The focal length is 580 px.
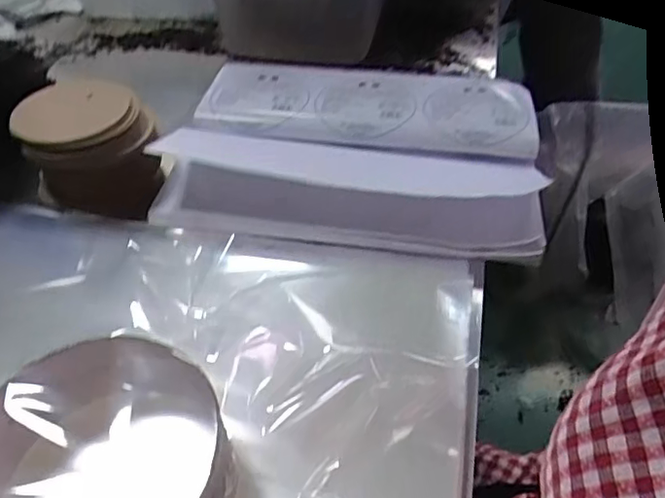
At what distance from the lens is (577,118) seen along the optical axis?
4.299 feet

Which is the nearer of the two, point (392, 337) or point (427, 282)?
point (392, 337)

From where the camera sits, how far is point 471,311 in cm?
59.4

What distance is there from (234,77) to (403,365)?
1.779 feet

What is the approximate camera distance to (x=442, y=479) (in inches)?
19.13

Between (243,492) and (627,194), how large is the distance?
110.5cm

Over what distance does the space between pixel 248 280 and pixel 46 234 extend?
254mm

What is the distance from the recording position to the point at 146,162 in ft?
2.253

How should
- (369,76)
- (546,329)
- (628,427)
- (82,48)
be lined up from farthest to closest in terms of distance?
(546,329), (82,48), (369,76), (628,427)

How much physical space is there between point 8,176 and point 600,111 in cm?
121.9

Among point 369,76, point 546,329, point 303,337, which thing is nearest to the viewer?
point 303,337

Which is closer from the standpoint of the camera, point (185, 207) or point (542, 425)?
point (185, 207)

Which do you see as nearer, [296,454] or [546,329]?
[296,454]

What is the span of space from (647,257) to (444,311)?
0.806 m

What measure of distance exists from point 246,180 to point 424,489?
383 millimetres

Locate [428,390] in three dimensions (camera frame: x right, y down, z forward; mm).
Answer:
(88, 130, 532)

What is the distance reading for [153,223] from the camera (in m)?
0.704

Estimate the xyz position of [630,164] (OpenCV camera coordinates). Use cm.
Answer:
(67.9, -19.2, 131.8)

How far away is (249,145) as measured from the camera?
0.745 metres

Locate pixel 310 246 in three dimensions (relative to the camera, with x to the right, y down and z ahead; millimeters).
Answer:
(-25, -3, 674)

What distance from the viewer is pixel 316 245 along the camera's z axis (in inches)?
26.60

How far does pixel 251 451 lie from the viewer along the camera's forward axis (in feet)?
1.565

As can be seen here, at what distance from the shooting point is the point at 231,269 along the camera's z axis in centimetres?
64.0
